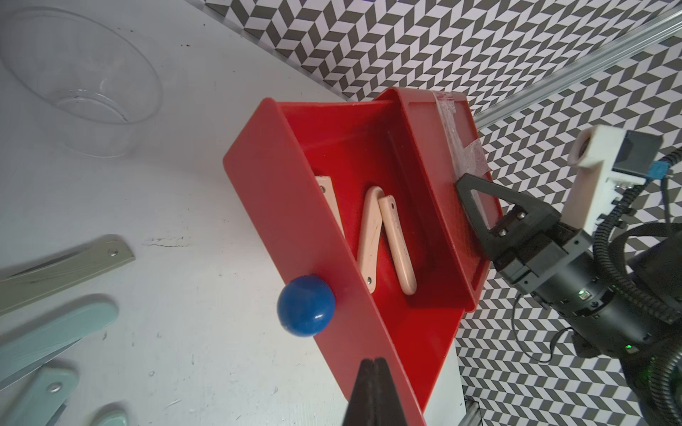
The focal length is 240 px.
(1) How far should the jaws open to grab the glossy blue ball knob at (306, 306)?
Solution: Around 29 millimeters.
(2) Straight-line distance, the glossy blue ball knob at (306, 306) to the open top drawer at (281, 206)?
Solution: Around 52 millimeters.
